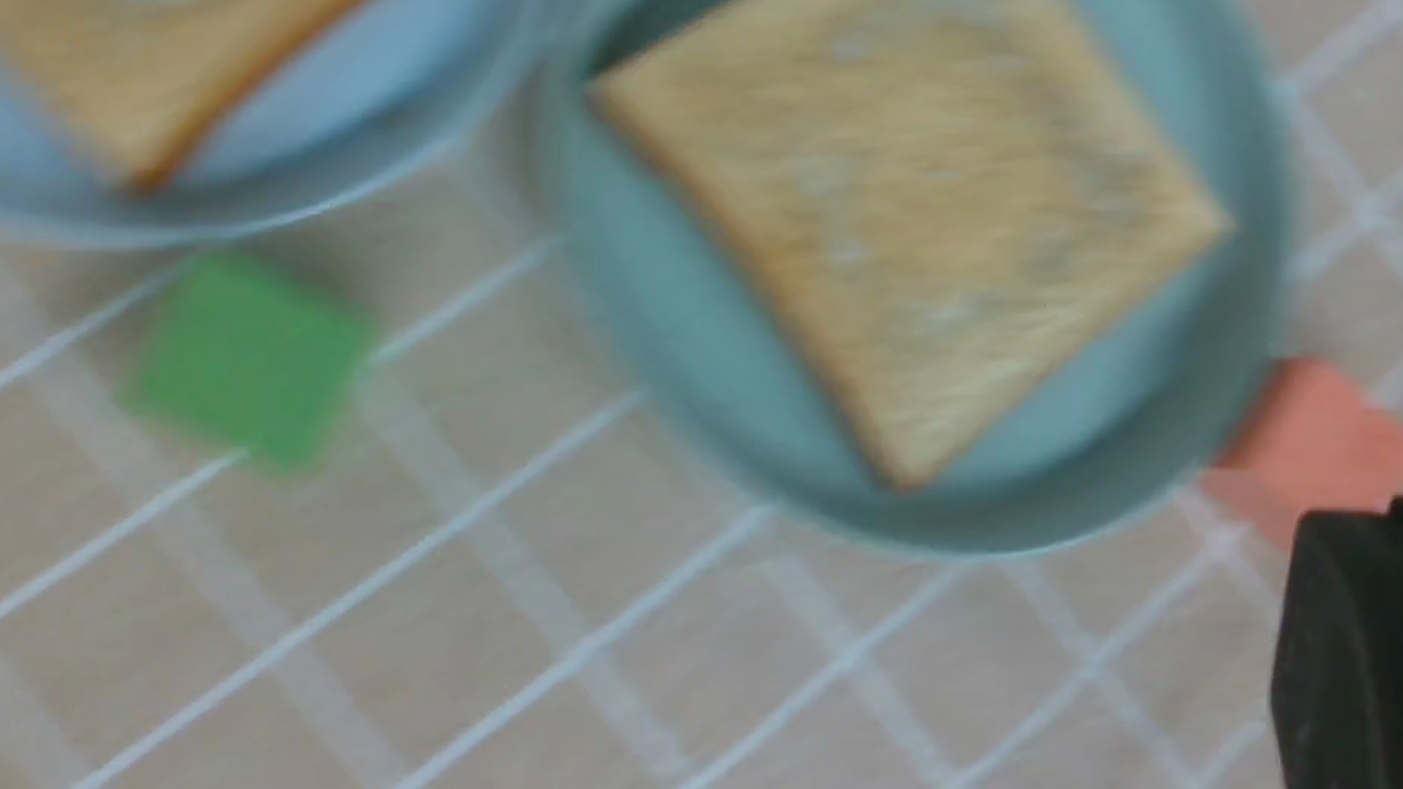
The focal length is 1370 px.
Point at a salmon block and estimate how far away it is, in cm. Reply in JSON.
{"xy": [1310, 447], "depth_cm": 32.7}
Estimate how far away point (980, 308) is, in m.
0.325
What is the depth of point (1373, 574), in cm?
10.3
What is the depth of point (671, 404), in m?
0.307
